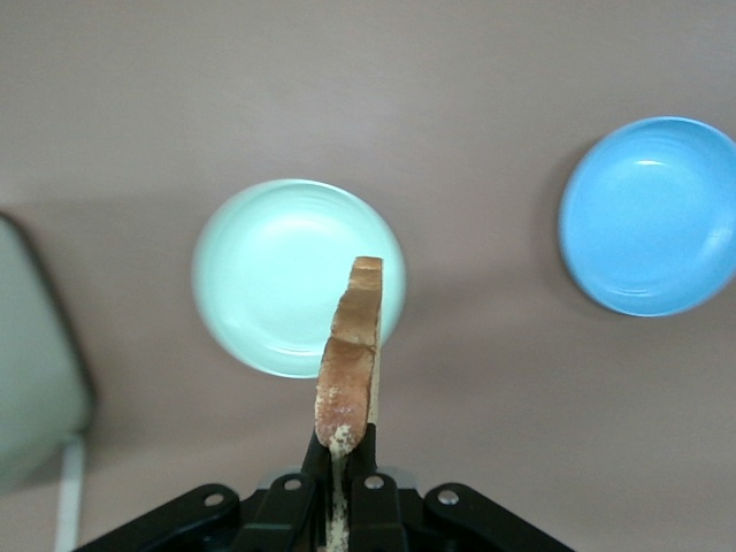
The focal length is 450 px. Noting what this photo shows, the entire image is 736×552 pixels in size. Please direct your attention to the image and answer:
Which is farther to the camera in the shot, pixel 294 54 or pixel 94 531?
pixel 94 531

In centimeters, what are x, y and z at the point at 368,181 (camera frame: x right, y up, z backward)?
(-0.3, 10.2, -45.6)

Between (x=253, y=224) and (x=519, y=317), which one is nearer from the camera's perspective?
(x=253, y=224)

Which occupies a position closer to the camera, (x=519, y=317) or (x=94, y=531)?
(x=519, y=317)

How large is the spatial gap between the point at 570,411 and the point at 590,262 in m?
0.172

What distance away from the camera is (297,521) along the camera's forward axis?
0.328 ft

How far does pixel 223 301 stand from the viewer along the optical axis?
45.4 cm

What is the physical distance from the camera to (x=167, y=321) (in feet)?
1.566

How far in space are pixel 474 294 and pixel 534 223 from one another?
0.319 ft

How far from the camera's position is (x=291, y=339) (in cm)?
47.6

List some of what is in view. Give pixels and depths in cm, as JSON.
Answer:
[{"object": "slice", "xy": [351, 362], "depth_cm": 14.1}, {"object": "green plate", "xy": [276, 276], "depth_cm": 46.7}, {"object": "blue plate", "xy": [650, 216], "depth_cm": 45.8}]

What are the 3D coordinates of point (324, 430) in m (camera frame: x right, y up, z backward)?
(-0.014, -0.045, -0.134)

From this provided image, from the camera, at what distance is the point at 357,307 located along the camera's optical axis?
16.5cm

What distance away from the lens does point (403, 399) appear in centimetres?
49.6

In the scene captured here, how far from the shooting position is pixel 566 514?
0.524 m

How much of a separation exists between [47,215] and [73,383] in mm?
178

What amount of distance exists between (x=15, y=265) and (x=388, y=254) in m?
0.337

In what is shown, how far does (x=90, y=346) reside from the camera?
0.451m
